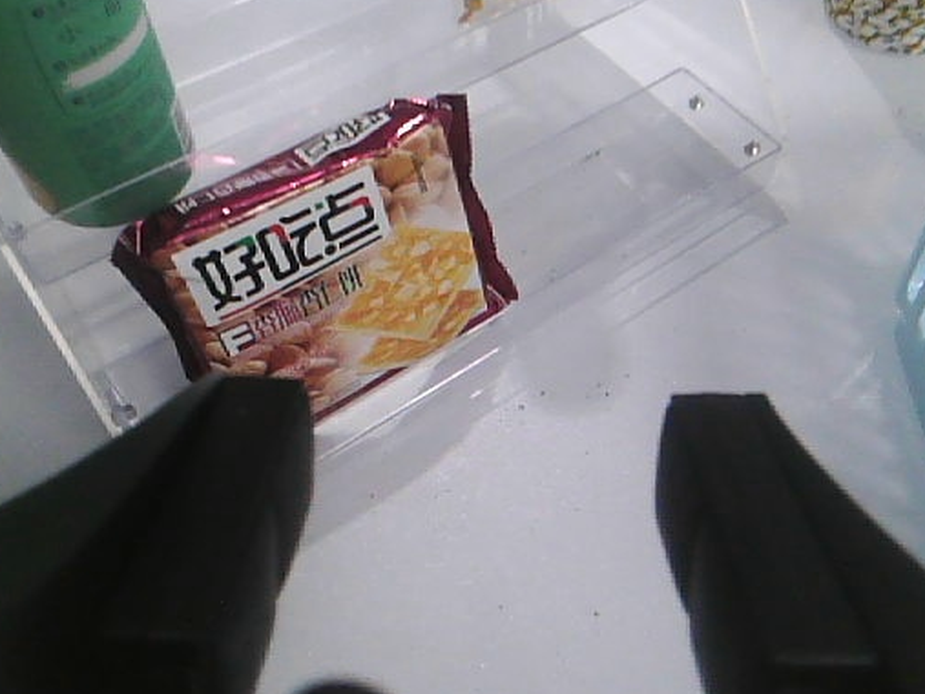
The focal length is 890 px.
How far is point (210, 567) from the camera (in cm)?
8.0
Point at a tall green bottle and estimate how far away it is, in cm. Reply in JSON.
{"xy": [30, 4], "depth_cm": 27.0}
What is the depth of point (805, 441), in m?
0.409
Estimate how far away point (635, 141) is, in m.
0.522
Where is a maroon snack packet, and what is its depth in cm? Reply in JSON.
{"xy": [334, 262], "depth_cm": 35.3}
